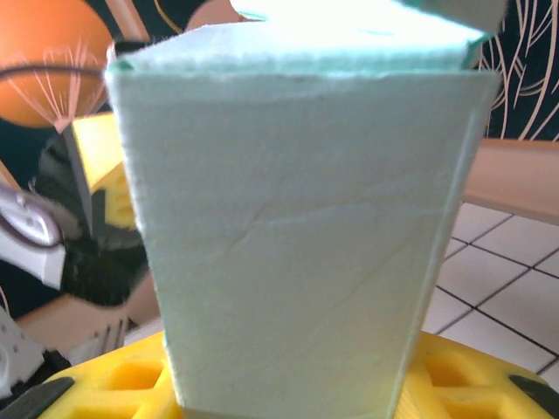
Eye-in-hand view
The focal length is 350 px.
Need to know the nearer one: point (x=369, y=314) or point (x=463, y=253).
a. point (x=369, y=314) b. point (x=463, y=253)
a.
Roughly how far is point (x=86, y=177) from point (x=22, y=293) in the actual scene?
a. 71.3 cm b. 106.6 cm
a.
Which object, point (x=86, y=177) or point (x=14, y=65), has more distance to the camera?
a. point (x=14, y=65) b. point (x=86, y=177)
a.
Along the viewing direction, how far away is point (x=223, y=378)?
a. 2.7 cm b. 5.5 cm
b.
Which is closer: point (x=22, y=293), point (x=119, y=158)?
a. point (x=22, y=293) b. point (x=119, y=158)
b.
Report the point-to-point distance between point (x=223, y=378) and point (x=369, y=314).
a. 0.2 cm b. 0.5 cm c. 2.5 cm d. 1.2 cm
c.
